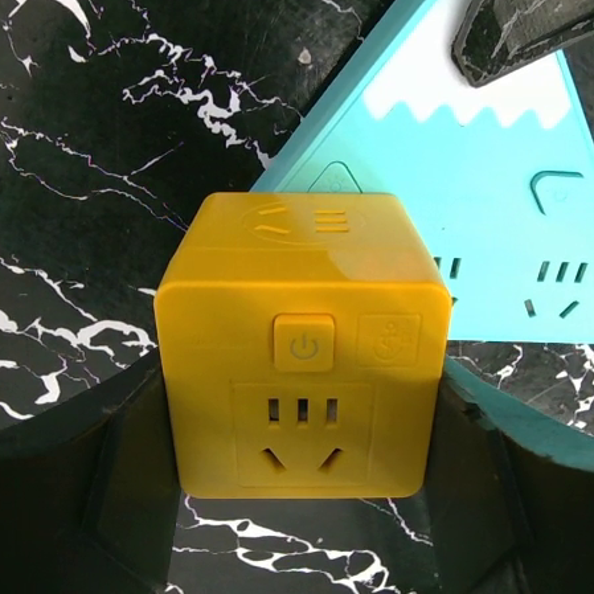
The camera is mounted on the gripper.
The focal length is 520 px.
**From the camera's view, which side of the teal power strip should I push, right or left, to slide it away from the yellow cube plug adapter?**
Left

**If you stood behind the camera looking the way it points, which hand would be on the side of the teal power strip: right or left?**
Right

